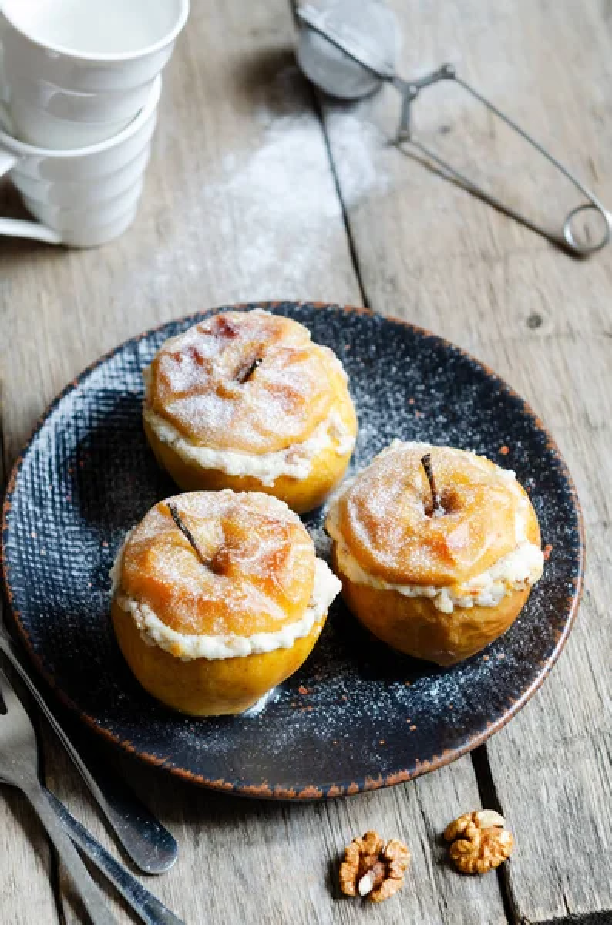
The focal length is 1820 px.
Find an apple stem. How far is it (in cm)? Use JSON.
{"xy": [432, 487], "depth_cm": 61.6}
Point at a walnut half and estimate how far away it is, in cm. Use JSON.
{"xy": [373, 867], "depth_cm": 62.0}
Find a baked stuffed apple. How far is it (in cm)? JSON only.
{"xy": [218, 600], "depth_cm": 58.7}
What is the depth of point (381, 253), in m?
0.775
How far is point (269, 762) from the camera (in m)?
0.608
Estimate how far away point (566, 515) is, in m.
0.664
